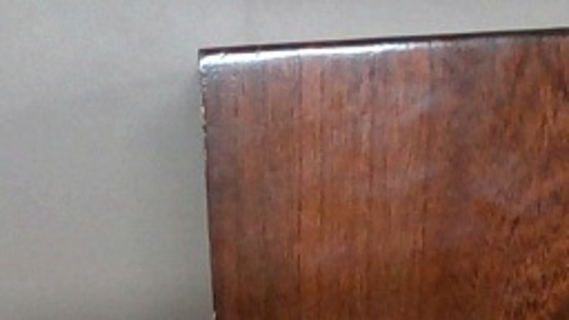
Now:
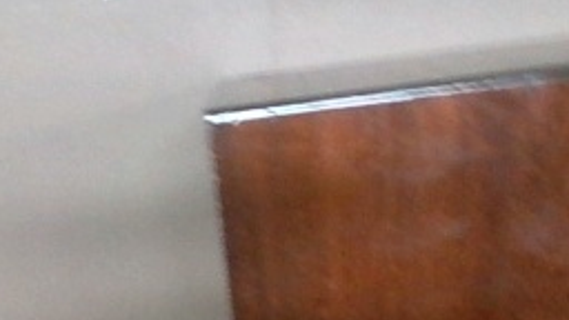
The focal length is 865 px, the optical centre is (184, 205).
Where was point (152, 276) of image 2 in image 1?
[117, 256]
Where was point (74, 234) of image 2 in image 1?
[43, 210]
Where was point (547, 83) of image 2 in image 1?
[509, 42]
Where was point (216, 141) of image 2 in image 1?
[207, 77]
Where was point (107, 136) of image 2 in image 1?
[83, 115]
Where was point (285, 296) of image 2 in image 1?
[261, 230]
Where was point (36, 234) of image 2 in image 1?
[6, 208]
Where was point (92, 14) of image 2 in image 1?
out of view
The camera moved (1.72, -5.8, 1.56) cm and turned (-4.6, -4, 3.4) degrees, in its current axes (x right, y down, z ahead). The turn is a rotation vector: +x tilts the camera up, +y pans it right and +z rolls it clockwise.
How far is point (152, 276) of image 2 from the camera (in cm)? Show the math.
Match in image 1: (117, 256)
Lens distortion: small
With the camera's turn undone = (117, 256) rotated by (4.6, 4, -3.4) degrees = (179, 189)
Disparity in y = 189 − 276 = -87 px
Pixels from centre = 189 − 205 = -16 px
Depth = (focal length × move down − pixels from centre × move ahead) / disparity = (865 × (-5.8) − (-16) × 1.56) / (-87) = (-5017 − (-24.96)) / (-87) = -4992.04 / (-87) = 57.4 cm
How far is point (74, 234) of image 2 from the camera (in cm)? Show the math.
Match in image 1: (43, 210)
Lens distortion: small
With the camera's turn undone = (43, 210) rotated by (4.6, 4, -3.4) degrees = (103, 147)
Disparity in y = 147 − 234 = -87 px
Pixels from centre = 147 − 205 = -58 px
Depth = (focal length × move down − pixels from centre × move ahead) / disparity = (865 × (-5.8) − (-58) × 1.56) / (-87) = (-5017 − (-90.48)) / (-87) = -4926.52 / (-87) = 56.6 cm
